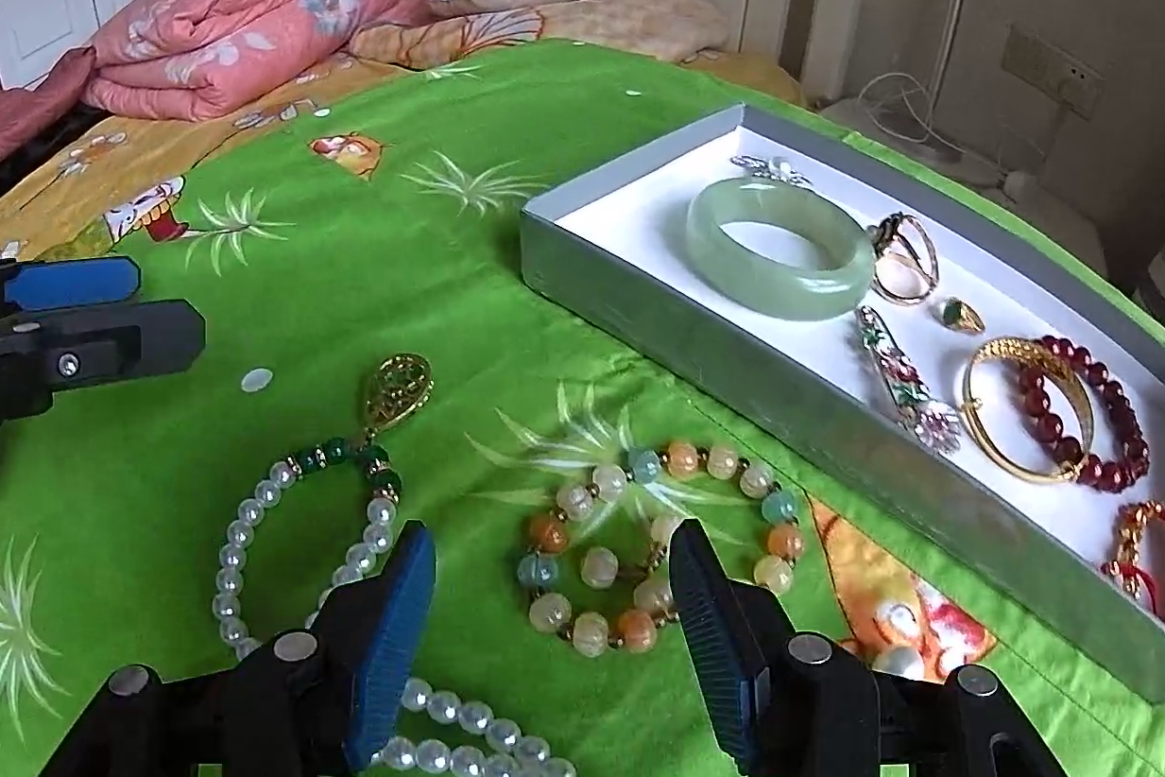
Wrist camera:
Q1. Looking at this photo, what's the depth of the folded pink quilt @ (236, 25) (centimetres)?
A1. It's roughly 74.4 centimetres from the lens.

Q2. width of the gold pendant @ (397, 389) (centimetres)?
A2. Roughly 2.5 centimetres.

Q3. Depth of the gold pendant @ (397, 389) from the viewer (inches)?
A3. It's 6.7 inches away.

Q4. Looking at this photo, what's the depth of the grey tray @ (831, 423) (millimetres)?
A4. It's about 144 millimetres away.

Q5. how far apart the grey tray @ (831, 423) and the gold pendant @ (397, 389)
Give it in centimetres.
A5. approx 12.5 centimetres

